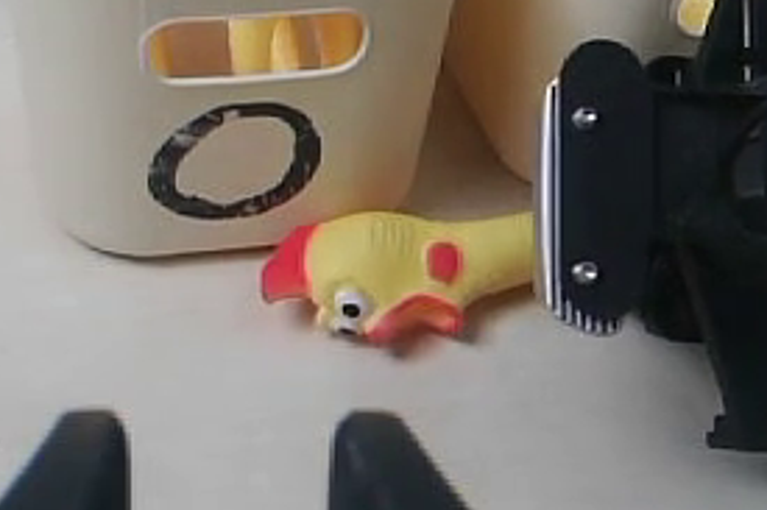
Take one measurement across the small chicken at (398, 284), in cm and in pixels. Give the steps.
Physical size ≈ 4.7 cm
Edges: (398, 213), (398, 341)
Apparent size = 341 − 213 = 128 px
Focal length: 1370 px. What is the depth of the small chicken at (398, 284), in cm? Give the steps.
Depth = focal length × physical size ÷ apparent size = 1370 × 4.7 ÷ 128 = 50.3 cm
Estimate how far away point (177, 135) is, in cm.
49.6
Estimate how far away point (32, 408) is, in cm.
48.4
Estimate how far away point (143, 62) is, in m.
0.472
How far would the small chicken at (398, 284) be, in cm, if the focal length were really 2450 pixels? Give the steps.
Depth = focal length × physical size ÷ apparent size = 2450 × 4.7 ÷ 128 = 90.0 cm
